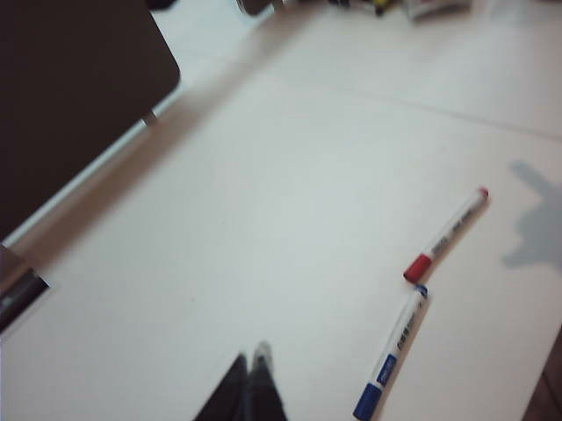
how much further does the gripper need to advance to be level with the blue marker at pixel 392,353
No need to be exact.
about 8 in
6 in forward along the gripper axis — would that still leave it short of the red marker at pixel 446,234?
yep
Is the blue marker at pixel 392,353 rightward of where the gripper currently is?
yep
Tell me the sideways offset of the red marker at pixel 446,234 relative to the end effector. No need to be exact.
right: 7 in
